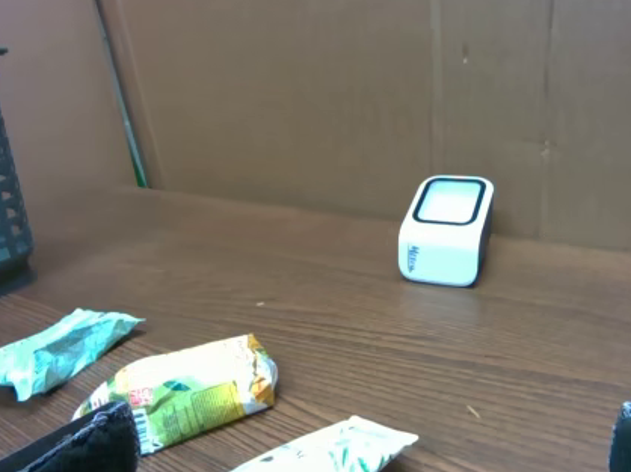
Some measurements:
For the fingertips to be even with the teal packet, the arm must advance 25.9 cm.
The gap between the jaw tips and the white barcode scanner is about 43.8 cm.
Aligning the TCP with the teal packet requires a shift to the left.
